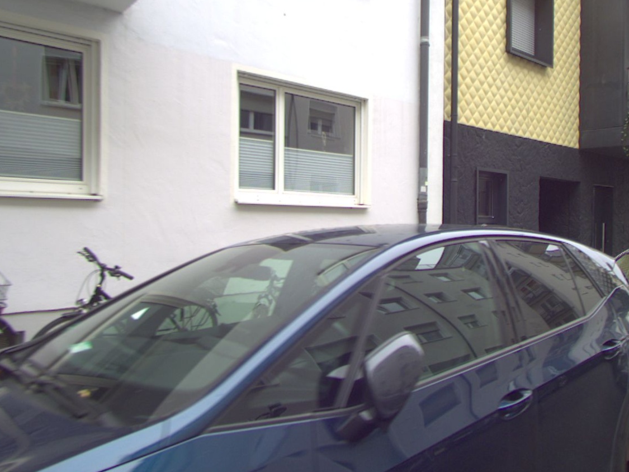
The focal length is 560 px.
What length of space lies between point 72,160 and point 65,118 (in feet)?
1.15

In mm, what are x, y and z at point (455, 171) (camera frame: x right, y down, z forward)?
(2059, -906, 8033)

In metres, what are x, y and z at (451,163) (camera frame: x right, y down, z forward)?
(2.02, -1.03, 8.12)

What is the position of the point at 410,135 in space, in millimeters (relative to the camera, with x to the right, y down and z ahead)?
(1329, -1333, 7597)

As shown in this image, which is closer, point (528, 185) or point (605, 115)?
point (528, 185)

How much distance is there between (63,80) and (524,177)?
24.0ft

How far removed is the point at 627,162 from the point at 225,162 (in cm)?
1022

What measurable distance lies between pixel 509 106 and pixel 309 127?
343 cm

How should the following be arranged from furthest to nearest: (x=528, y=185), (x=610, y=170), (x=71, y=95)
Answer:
(x=610, y=170)
(x=528, y=185)
(x=71, y=95)

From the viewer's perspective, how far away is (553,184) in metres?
11.4

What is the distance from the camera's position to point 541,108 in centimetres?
984

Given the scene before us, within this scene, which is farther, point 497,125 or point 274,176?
point 497,125

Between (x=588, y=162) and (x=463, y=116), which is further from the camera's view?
(x=588, y=162)

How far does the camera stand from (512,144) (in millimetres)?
9163

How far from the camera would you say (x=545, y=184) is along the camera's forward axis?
1159 centimetres

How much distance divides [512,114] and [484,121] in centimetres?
86

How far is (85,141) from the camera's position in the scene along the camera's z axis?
4946mm

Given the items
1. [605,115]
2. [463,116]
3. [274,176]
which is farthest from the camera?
[605,115]

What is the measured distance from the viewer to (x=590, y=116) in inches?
421

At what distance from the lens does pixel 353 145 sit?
7.26 m

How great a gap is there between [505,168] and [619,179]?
15.2 feet

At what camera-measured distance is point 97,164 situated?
198 inches

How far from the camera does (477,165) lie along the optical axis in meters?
8.65
